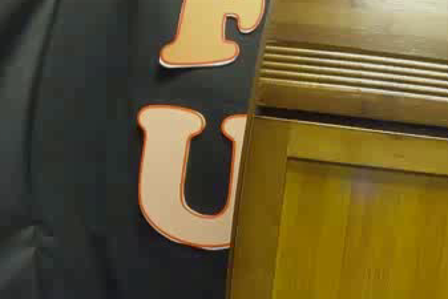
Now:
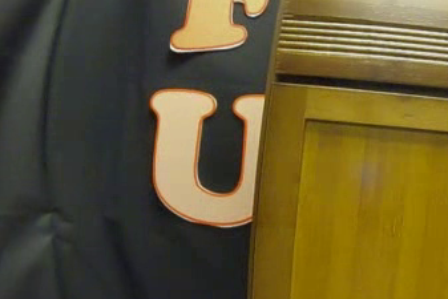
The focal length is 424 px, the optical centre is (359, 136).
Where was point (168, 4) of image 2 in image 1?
[160, 16]
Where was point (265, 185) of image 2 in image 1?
[243, 220]
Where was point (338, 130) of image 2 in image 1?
[323, 170]
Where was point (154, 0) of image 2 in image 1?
[146, 11]
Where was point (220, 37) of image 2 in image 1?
[211, 53]
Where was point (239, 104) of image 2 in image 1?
[228, 124]
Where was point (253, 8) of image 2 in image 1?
[246, 24]
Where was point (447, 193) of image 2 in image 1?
[439, 239]
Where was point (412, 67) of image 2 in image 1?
[406, 102]
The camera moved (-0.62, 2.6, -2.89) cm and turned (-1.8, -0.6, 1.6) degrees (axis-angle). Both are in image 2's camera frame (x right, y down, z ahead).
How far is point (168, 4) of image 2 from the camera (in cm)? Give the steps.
Match in image 1: (160, 16)
Lens distortion: too large to triangulate
Depth ≈ 89.2 cm
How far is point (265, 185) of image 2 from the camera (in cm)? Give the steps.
Match in image 1: (243, 220)
Lens distortion: too large to triangulate
Depth ≈ 35.1 cm
